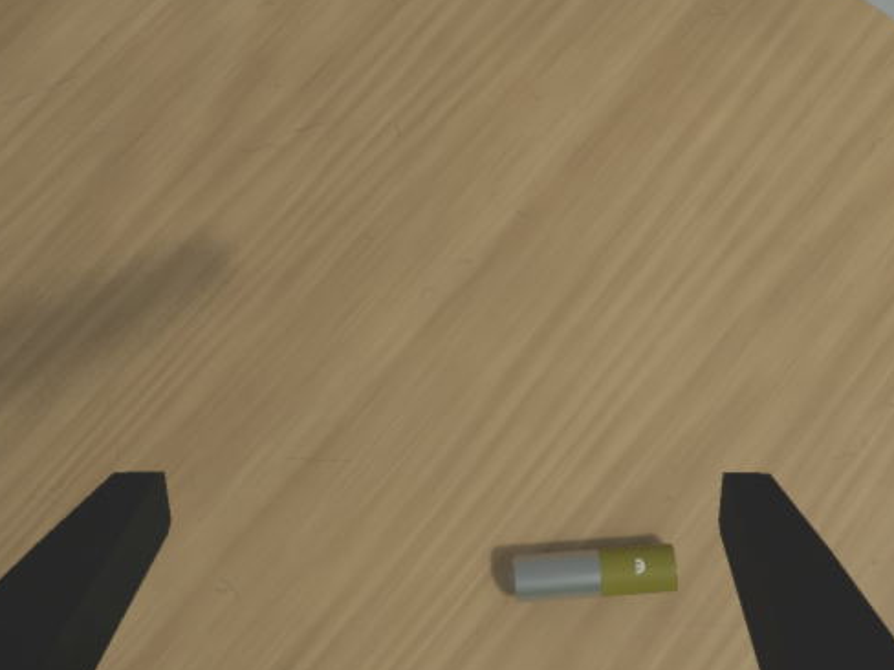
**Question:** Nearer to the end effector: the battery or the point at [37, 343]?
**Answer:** The battery.

